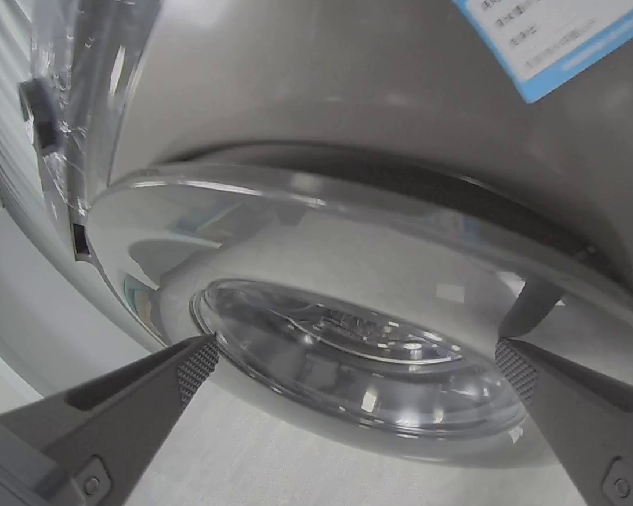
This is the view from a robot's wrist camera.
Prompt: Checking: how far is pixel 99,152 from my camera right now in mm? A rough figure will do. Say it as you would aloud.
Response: one hundred sixty-eight millimetres

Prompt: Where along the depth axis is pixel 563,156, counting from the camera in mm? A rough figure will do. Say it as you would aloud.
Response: seventy-seven millimetres

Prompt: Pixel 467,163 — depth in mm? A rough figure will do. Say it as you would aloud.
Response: ninety-two millimetres

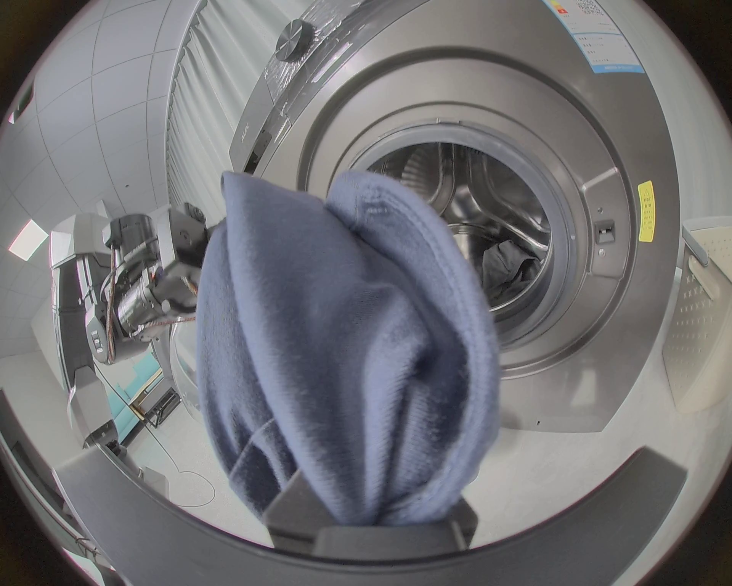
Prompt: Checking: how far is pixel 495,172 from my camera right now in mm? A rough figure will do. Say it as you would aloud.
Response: three hundred forty-one millimetres

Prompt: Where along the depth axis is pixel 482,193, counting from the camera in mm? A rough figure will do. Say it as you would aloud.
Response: three hundred seventy-four millimetres

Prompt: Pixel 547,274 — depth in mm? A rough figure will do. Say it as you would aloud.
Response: two hundred seven millimetres

